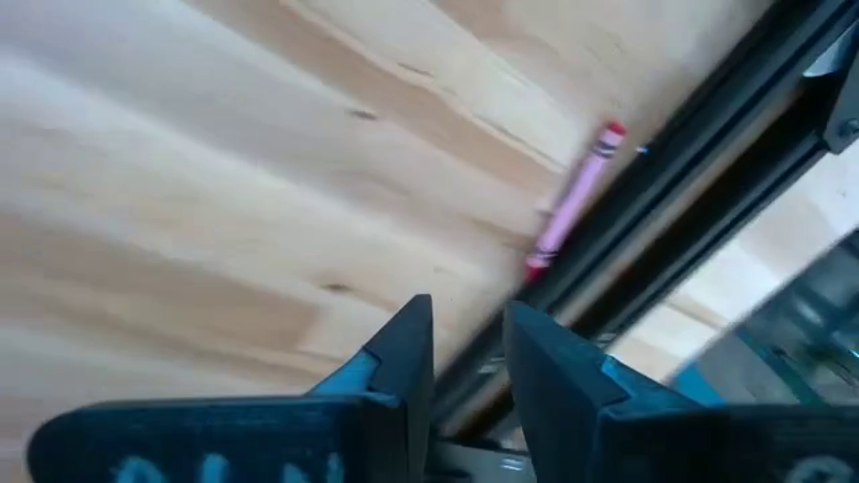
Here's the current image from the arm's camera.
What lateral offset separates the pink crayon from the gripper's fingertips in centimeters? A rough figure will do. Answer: 5 right
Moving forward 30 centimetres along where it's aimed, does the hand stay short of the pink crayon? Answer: No.
